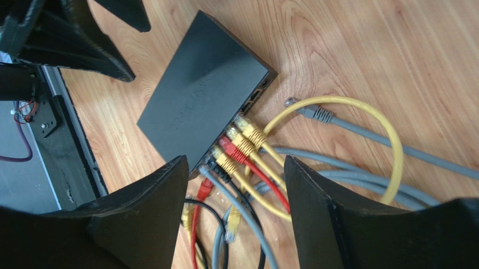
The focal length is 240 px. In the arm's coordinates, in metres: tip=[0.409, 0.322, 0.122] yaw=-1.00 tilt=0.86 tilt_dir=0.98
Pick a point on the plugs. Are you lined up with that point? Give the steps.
Plugs: pixel (247, 134)
Spot straight below the gripper: (281, 140)
Offset right in the image ~ -0.028 m
Offset up in the image ~ 0.007 m
Image right, in the arm's axes = (cos(yaw), sin(yaw)) = (cos(-1.00), sin(-1.00)) = (0.540, -0.841)
Image up, in the arm's axes = (-sin(yaw), cos(yaw)) = (0.841, 0.540)
Move = offset right * image right + offset up * image up = -0.028 * (0.540, -0.841) + 0.007 * (0.841, 0.540) = (-0.009, 0.027) m
Target = tip + move = (0.409, 0.322) + (-0.009, 0.027) = (0.400, 0.349) m
Length of the move = sqrt((-0.009)**2 + 0.027**2) = 0.028 m
Lined up (within 0.02 m)? 0.028 >= 0.02, so no
